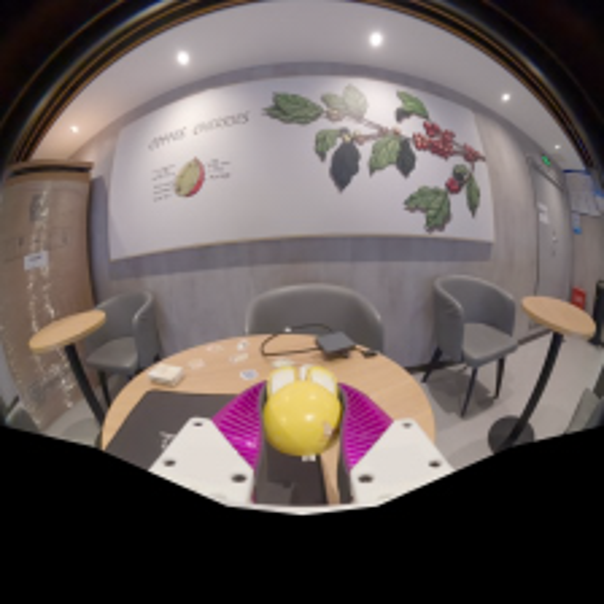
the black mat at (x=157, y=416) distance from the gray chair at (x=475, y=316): 1.84 meters
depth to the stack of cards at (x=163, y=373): 0.38 meters
